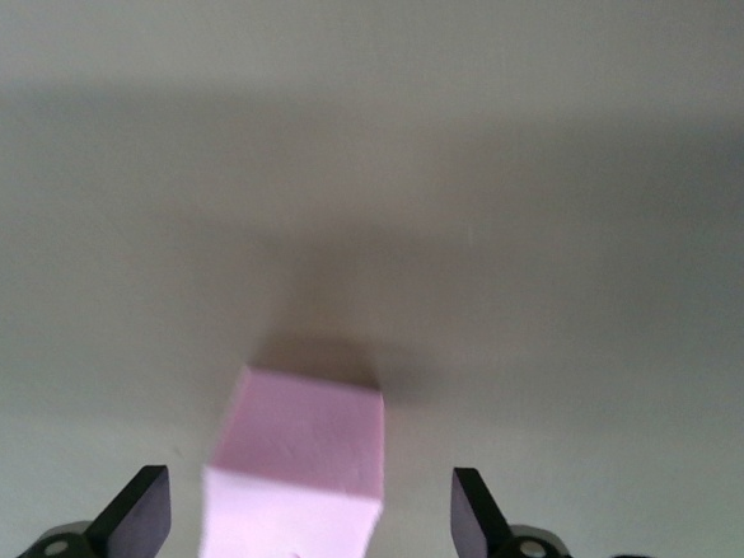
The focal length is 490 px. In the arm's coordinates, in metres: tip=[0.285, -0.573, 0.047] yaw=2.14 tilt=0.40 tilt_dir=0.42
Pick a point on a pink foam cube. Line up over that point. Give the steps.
Pink foam cube: at (299, 495)
Where the gripper would land: (311, 487)
Error right in the image ~ -0.004 m
Error up in the image ~ 0.000 m
Image right, in the arm's axes = (cos(yaw), sin(yaw)) = (cos(2.14), sin(2.14)) = (-0.539, 0.842)
Image up, in the arm's axes = (-sin(yaw), cos(yaw)) = (-0.842, -0.539)
Move = error right * image right + error up * image up = -0.004 * (-0.539, 0.842) + 0.000 * (-0.842, -0.539) = (0.002, -0.003) m
Target = tip + move = (0.285, -0.573) + (0.002, -0.003) = (0.287, -0.576) m
Length of the move = sqrt(0.002**2 + (-0.003)**2) = 0.004 m
Already lined up (within 0.02 m)? 0.004 < 0.02, so yes
